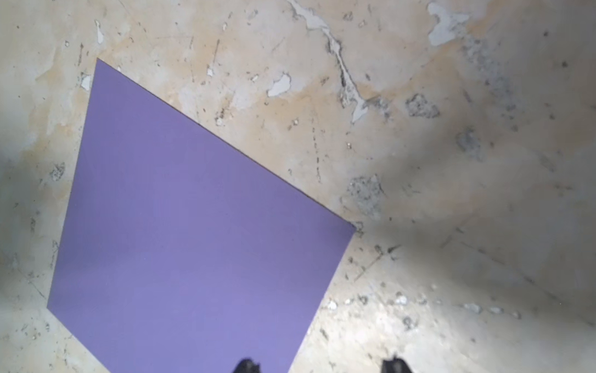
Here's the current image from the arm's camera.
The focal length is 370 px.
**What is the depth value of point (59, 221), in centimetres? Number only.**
21.3

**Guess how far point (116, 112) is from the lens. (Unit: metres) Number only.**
0.177

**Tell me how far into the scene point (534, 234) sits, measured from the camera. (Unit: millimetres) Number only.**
105

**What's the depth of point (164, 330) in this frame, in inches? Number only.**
7.3

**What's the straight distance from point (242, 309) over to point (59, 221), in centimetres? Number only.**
12.6

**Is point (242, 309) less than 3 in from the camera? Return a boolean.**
False

